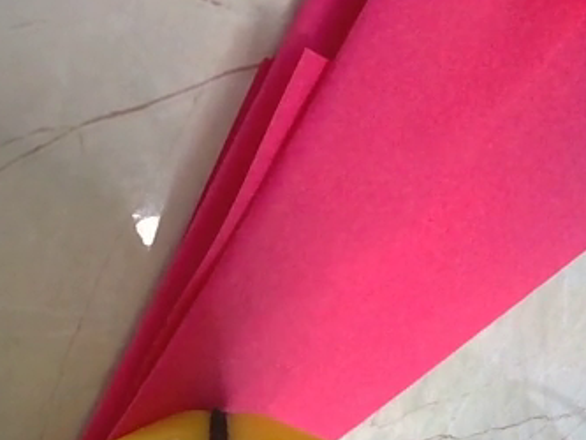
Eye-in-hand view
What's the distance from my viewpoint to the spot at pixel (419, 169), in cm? Roughly 9.8 centimeters
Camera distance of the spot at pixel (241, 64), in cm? Roughly 7.5 centimeters
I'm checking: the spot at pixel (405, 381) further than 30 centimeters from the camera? No
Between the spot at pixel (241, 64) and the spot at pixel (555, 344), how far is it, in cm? Roughly 11.3 centimeters
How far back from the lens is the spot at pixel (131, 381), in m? Roughly 0.083 meters
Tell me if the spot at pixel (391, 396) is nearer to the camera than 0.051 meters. No
